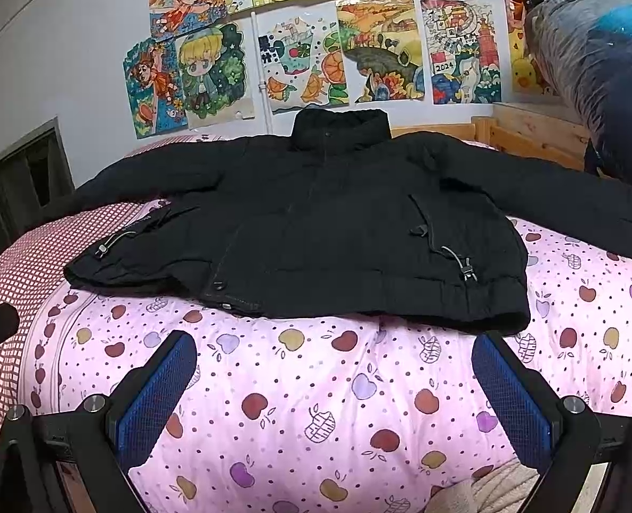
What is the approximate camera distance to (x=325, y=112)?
78.7 cm

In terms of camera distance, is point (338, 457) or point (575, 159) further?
point (575, 159)

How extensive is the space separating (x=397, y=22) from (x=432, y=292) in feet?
3.164

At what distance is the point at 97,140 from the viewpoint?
3.727ft

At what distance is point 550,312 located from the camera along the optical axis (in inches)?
9.04

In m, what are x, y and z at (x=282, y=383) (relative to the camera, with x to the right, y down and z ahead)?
(-0.025, 0.091, 0.222)

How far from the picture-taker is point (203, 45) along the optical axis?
918mm

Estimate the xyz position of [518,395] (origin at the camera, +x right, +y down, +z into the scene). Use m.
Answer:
(0.053, 0.038, 0.070)

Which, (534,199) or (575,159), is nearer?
(534,199)

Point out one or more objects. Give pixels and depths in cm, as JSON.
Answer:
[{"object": "black padded jacket", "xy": [317, 220], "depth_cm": 36.2}]

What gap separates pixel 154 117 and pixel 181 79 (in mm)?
188

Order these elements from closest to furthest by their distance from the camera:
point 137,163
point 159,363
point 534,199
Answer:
1. point 159,363
2. point 534,199
3. point 137,163

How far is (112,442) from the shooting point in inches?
2.21

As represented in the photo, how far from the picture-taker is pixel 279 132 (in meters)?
1.058

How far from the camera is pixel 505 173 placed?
0.426m

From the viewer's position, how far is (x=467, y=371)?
0.219 metres

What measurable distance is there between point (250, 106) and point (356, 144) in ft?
1.590

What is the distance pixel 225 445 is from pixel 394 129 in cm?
99.3
